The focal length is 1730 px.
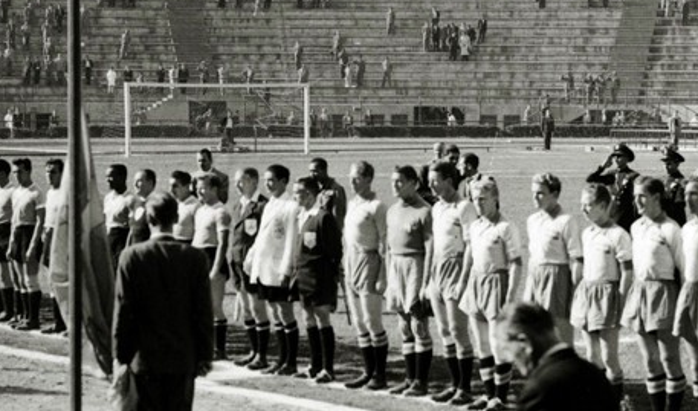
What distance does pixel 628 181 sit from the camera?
16983mm

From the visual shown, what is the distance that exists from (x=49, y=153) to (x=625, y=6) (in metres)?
23.7

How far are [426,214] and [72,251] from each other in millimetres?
5131

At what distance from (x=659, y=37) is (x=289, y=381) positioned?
48.3 m

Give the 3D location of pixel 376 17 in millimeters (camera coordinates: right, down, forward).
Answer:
(1039, -7011, 65220)

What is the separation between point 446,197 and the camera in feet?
50.6

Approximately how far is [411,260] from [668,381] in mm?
2994

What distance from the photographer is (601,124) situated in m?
59.6

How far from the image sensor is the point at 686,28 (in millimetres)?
62668

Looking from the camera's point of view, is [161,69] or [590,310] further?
[161,69]

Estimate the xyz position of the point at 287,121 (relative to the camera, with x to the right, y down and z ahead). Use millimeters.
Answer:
(-2086, -2873, 59836)

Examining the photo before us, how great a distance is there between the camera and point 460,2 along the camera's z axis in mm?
65159

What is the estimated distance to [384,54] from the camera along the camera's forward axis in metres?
63.7

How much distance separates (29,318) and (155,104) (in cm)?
3916

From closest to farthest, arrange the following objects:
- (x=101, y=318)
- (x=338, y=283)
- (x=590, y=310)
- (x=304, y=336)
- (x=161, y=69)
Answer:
(x=101, y=318) < (x=590, y=310) < (x=338, y=283) < (x=304, y=336) < (x=161, y=69)

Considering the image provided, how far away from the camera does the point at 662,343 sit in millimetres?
13739

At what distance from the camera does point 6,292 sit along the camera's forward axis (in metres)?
21.1

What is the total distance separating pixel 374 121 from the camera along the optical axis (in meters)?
60.8

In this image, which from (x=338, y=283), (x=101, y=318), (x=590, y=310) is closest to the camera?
(x=101, y=318)

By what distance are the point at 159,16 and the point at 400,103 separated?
9.60m

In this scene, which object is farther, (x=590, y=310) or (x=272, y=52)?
(x=272, y=52)

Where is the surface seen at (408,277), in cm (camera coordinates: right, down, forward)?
(54, 66, 1582)
